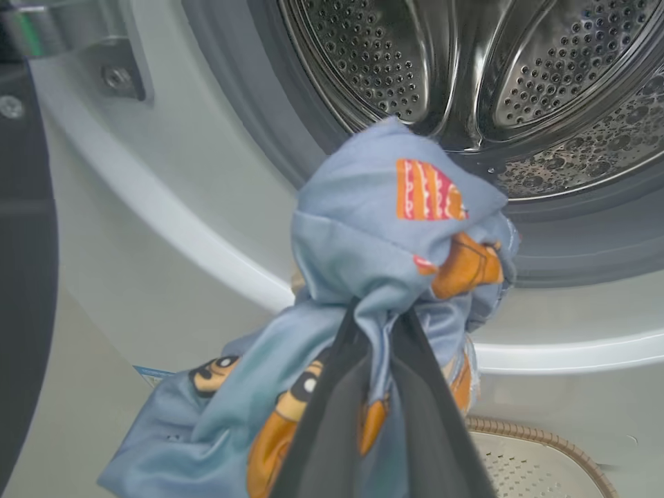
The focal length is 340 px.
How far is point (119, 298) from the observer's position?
26.0cm

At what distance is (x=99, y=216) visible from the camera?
211mm

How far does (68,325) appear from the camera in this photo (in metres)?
0.302

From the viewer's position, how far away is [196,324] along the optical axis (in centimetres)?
26.6

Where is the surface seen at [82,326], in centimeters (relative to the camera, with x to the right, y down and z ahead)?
(-20.2, 6.3, 30.1)

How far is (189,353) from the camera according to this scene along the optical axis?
0.978ft

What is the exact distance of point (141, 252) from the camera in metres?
0.225

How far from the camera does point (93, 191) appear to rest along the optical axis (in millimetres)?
202

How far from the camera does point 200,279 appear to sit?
9.30 inches

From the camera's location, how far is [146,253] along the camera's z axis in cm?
22.4
